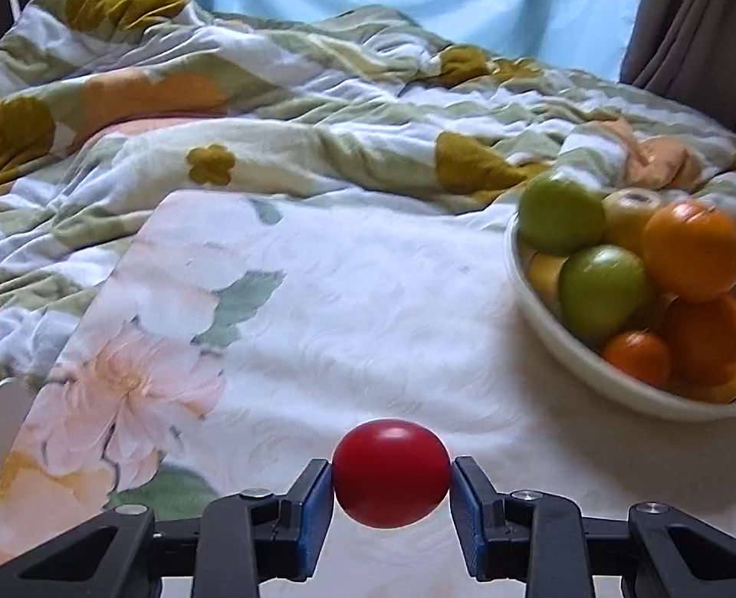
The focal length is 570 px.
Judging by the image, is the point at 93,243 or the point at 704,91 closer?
the point at 93,243

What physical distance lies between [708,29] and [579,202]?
121.0 centimetres

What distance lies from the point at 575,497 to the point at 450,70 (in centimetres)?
96.2

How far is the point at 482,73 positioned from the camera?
41.36 inches

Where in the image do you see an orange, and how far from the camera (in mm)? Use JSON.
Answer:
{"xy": [692, 249], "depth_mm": 245}

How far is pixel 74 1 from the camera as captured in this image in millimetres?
839

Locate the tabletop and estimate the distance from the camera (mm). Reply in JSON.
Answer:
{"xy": [363, 330], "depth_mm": 296}

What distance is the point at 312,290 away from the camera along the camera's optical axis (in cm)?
31.4

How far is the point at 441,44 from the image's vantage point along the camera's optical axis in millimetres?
1114

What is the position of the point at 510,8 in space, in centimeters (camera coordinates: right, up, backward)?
(35.3, 75.2, -130.0)

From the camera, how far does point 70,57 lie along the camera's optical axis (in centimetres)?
83.1

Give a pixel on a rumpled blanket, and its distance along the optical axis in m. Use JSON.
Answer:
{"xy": [148, 115], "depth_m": 0.771}

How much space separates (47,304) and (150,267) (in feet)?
0.95

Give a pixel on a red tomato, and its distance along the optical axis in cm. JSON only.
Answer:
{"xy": [391, 473], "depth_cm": 13.0}

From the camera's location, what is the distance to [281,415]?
0.827 ft

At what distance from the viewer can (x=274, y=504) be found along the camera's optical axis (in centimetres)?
10.5

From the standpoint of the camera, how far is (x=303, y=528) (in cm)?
10.2

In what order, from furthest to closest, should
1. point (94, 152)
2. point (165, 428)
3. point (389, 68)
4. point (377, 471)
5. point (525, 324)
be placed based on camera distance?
1. point (389, 68)
2. point (94, 152)
3. point (525, 324)
4. point (165, 428)
5. point (377, 471)

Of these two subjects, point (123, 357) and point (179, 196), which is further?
point (179, 196)

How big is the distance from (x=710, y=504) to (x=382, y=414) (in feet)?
0.55

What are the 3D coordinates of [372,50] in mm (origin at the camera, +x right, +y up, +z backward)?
(4, 474, -1020)
